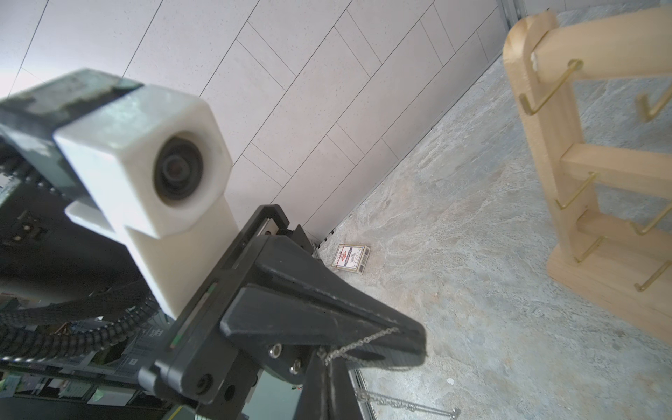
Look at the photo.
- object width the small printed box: 5.8 centimeters
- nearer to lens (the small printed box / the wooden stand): The wooden stand
